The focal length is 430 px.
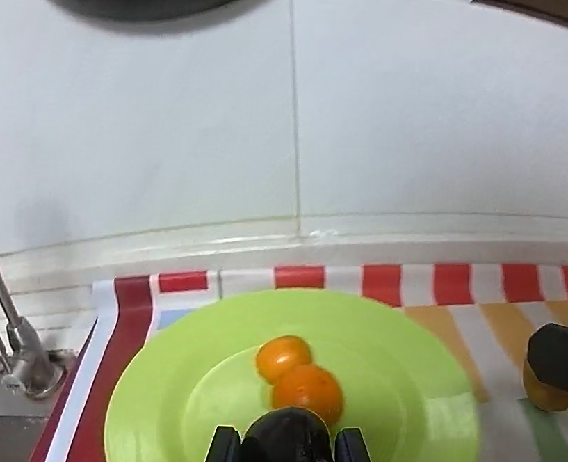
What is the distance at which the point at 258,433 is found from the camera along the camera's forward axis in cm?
10.6

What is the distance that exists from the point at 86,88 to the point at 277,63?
0.142 meters

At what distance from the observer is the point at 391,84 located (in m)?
0.307

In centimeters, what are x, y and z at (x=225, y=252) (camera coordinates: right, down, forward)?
(-4.7, 1.7, 34.4)

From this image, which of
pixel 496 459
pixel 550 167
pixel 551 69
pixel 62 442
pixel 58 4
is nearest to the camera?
pixel 496 459

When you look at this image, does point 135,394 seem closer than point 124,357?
Yes

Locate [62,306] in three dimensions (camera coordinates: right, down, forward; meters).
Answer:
(-0.201, 0.059, 0.347)

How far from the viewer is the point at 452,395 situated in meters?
0.226

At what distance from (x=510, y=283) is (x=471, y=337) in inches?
3.56

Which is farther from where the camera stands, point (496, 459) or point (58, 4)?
point (58, 4)

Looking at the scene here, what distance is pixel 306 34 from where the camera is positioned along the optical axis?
0.946 feet

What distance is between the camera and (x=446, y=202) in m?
0.354

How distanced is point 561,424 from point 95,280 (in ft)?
1.235

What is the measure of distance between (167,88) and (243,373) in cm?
21.2

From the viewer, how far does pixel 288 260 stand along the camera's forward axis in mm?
348

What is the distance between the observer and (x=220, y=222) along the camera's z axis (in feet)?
1.148

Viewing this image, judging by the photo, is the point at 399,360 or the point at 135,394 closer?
the point at 135,394

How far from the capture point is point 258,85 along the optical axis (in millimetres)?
304

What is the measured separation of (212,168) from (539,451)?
0.995 feet

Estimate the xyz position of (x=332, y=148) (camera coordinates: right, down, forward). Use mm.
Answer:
(37, -65, 329)

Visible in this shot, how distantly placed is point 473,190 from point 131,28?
303 mm

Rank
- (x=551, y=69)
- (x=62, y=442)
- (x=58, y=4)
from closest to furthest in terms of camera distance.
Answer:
(x=62, y=442) < (x=58, y=4) < (x=551, y=69)

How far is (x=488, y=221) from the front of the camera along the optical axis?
1.181 ft
